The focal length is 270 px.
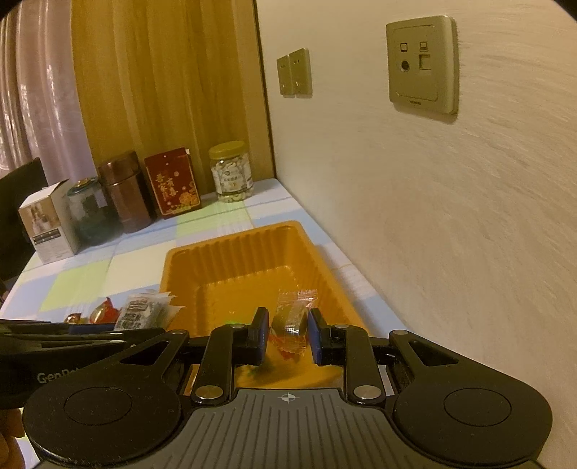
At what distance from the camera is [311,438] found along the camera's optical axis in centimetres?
4.4

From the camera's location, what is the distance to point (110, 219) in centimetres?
60.0

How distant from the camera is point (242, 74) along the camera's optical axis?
59.5cm

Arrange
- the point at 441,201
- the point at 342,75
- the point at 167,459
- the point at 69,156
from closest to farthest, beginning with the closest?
the point at 167,459 < the point at 441,201 < the point at 342,75 < the point at 69,156

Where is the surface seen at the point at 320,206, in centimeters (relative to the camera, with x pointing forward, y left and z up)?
(51.4, -6.4, 8.5)

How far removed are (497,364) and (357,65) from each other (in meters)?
0.345

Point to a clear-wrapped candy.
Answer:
(290, 317)

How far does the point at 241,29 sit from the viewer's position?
1.715ft

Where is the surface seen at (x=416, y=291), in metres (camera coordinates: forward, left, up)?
(0.280, -0.147, -0.046)

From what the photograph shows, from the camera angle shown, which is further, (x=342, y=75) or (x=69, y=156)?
(x=69, y=156)

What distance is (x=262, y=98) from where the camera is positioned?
64.8 cm

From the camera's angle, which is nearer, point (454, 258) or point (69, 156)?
point (454, 258)

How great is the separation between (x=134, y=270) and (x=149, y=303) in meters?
0.371

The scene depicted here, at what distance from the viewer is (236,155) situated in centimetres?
62.1

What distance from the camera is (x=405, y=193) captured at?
0.854ft

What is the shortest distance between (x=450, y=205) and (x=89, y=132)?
798 millimetres

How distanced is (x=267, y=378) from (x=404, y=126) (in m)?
0.299

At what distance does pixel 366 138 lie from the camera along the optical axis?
29.6cm
